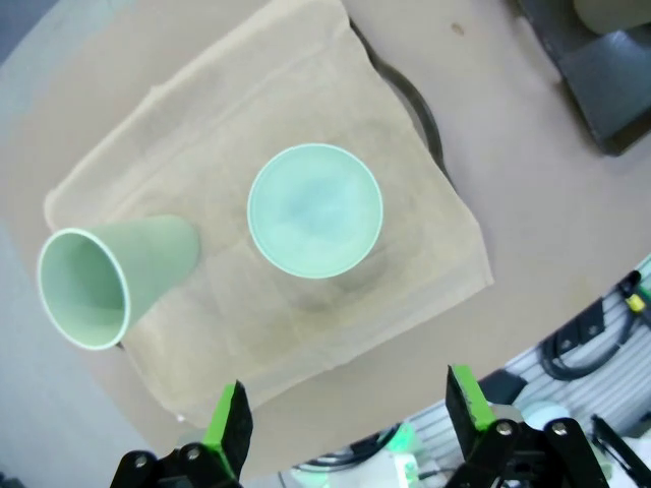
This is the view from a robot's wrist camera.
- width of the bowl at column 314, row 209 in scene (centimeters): 11.4
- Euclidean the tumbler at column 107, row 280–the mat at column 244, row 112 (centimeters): 20.5
